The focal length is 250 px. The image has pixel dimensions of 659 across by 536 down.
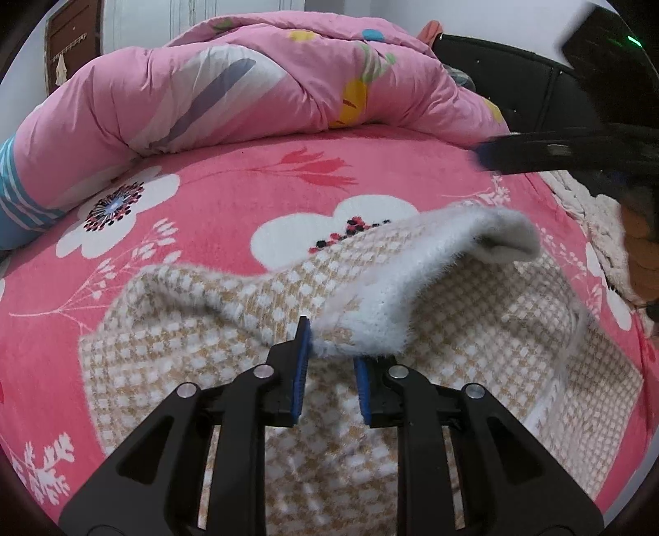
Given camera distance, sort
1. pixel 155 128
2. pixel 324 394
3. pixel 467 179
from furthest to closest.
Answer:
1. pixel 467 179
2. pixel 155 128
3. pixel 324 394

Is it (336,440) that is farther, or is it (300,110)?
(300,110)

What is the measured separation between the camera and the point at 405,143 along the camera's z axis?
45.3 cm

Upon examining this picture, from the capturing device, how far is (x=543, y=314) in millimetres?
155

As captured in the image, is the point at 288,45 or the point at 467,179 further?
the point at 467,179

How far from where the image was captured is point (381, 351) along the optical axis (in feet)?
0.278

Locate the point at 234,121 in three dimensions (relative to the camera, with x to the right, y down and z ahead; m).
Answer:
(-0.141, -0.205, 0.308)

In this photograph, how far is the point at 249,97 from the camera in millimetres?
289

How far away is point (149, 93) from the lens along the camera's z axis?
20.7cm

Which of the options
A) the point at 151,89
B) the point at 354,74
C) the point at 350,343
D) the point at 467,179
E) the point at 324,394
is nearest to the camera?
the point at 350,343

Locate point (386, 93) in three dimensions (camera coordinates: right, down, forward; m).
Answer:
(0.095, -0.289, 0.358)

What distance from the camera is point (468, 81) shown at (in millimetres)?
698

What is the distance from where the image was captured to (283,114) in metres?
0.325

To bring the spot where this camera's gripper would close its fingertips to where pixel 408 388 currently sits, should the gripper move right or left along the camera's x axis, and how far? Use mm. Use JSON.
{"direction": "right", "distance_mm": 23}

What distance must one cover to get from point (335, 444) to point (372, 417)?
0.206 ft

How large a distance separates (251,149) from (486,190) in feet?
1.311

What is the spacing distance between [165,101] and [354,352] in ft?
1.200

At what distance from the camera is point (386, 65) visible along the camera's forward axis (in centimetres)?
32.1

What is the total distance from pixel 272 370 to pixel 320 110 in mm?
375

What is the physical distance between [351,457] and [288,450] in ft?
0.104

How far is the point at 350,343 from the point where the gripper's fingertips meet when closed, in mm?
43

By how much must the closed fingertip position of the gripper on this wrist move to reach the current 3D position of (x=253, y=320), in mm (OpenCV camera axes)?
(-46, -1, 11)

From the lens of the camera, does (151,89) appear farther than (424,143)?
No

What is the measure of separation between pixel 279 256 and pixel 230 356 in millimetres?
113

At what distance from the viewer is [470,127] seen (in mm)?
433

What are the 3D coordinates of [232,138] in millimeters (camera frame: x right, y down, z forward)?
(-152, -189, 334)

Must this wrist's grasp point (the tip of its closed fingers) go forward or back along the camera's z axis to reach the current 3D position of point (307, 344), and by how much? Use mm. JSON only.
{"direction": "back", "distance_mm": 35}
